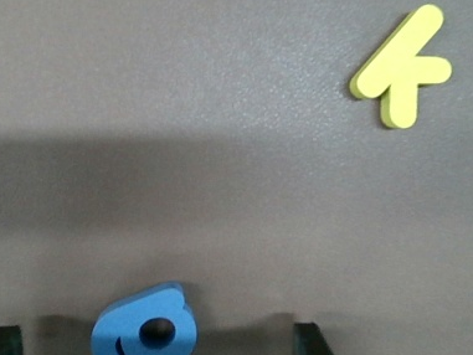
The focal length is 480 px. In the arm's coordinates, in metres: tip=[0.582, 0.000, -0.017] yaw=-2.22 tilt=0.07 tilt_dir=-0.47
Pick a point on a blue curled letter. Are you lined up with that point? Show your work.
Blue curled letter: pixel (119, 349)
Where the gripper would land: (158, 334)
Error right in the image: about -0.010 m
Error up in the image: about 0.004 m
Image right, in the arm's axes = (cos(yaw), sin(yaw)) = (cos(-2.22), sin(-2.22)) = (-0.605, -0.797)
Image up, in the arm's axes = (-sin(yaw), cos(yaw)) = (0.797, -0.605)
Move = error right * image right + error up * image up = -0.010 * (-0.605, -0.797) + 0.004 * (0.797, -0.605) = (0.009, 0.006) m
Goal = tip + move = (0.582, 0.000) + (0.009, 0.006) = (0.591, 0.006) m
Distance to move = sqrt(0.009^2 + 0.006^2) = 0.011 m
Lined up (within 0.02 m)? 0.011 < 0.02, so yes
